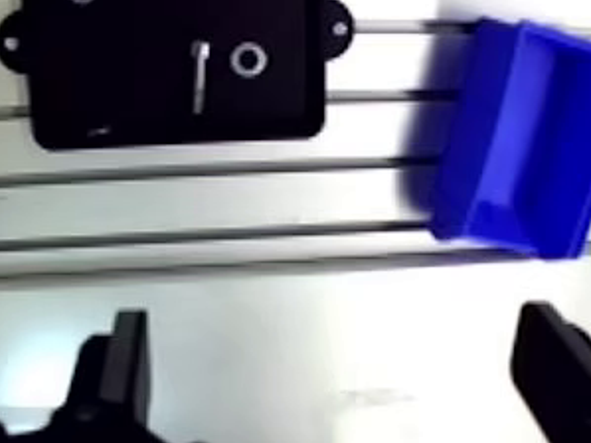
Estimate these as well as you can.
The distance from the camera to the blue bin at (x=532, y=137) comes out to 56.8 cm.
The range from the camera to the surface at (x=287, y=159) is 54.5 cm.
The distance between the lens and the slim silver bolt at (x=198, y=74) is 49.9 cm.
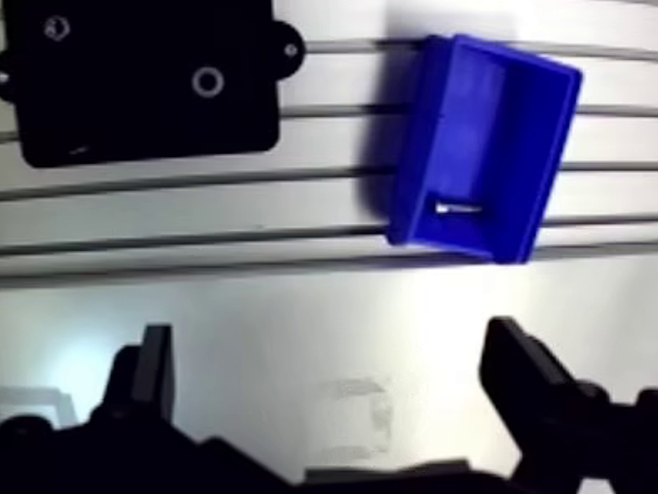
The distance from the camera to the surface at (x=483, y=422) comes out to 61.2 cm.
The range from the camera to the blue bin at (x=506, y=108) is 50.1 cm.
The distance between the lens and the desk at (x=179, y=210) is 50.4 cm.
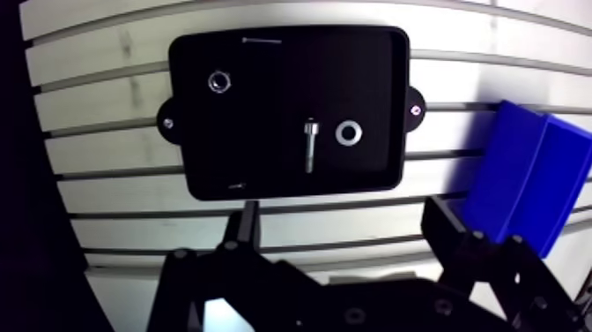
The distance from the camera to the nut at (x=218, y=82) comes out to 27.3 cm.
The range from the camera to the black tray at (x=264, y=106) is 28.7 cm.
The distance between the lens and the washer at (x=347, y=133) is 29.9 cm.
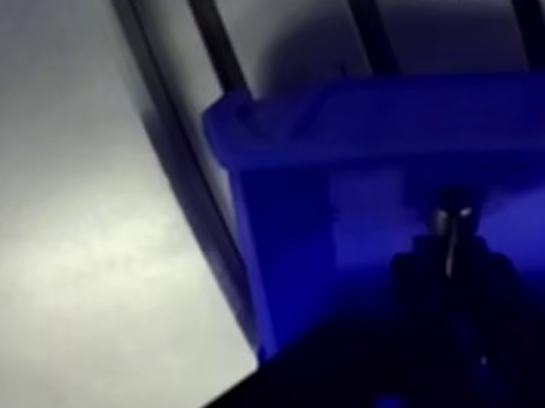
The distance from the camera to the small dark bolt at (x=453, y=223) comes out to 16.2 cm.
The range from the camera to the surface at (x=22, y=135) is 21.4 cm.
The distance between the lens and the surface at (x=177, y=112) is 20.6 cm.
